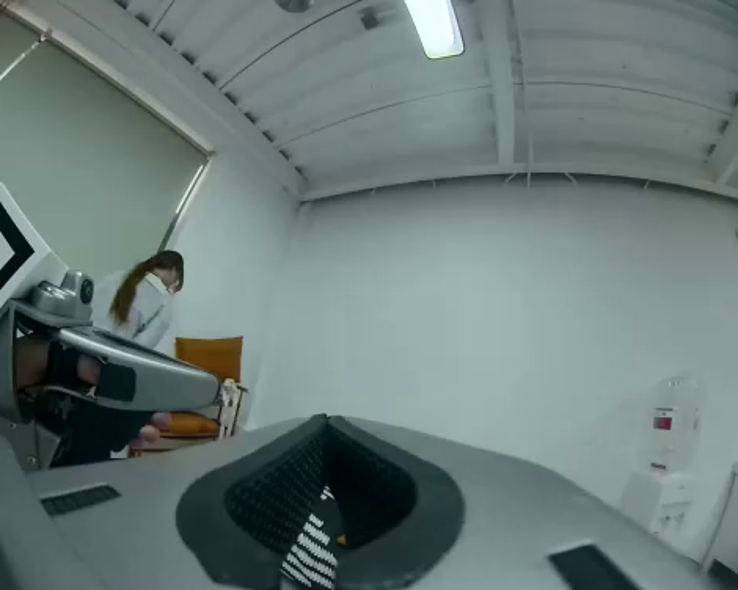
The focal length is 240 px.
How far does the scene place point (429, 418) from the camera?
55.52 inches

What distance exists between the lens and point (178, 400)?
0.096 metres

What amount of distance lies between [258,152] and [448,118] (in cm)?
167.9

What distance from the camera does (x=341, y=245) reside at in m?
2.202

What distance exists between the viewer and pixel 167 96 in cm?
113.7

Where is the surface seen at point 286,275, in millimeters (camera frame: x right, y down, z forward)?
(-838, -203, 2328)

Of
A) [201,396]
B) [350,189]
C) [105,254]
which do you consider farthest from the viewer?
[350,189]

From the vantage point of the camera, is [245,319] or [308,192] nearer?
[245,319]

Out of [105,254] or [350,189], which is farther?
[350,189]

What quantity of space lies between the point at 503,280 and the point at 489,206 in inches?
25.37

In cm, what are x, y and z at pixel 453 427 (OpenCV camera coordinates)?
(53.0, 79.7, 134.0)

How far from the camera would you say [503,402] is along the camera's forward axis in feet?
4.253

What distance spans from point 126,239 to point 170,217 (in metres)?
0.398

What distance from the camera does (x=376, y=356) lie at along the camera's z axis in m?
1.687

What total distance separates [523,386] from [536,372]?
0.113 m

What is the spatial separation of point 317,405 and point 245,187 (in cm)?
202.2

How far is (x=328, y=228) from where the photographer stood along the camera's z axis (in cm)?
235.1

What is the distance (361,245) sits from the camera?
2.114m

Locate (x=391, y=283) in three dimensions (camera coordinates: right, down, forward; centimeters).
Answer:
(17.8, -9.1, 186.7)

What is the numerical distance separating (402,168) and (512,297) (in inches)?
54.80

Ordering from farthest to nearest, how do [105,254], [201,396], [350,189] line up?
[350,189] → [105,254] → [201,396]

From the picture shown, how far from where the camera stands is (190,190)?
1544 millimetres
